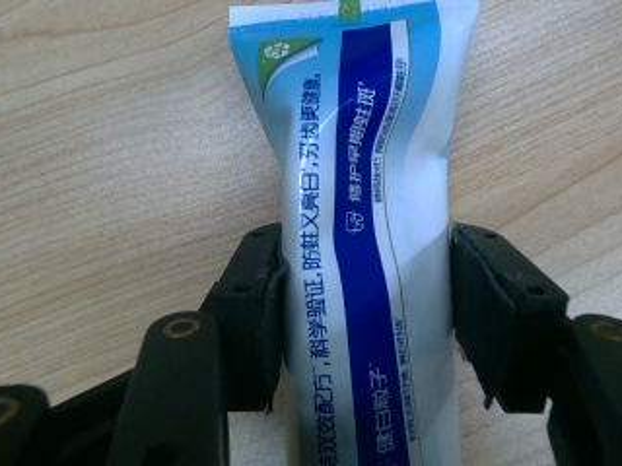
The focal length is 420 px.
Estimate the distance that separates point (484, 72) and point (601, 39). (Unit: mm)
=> 32mm
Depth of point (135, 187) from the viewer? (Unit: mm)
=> 116mm
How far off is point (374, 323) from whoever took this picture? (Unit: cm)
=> 8.1cm
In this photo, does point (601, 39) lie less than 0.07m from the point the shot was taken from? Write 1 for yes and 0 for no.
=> 0
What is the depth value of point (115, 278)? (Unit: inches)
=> 4.6in
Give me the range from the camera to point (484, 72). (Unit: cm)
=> 11.0cm
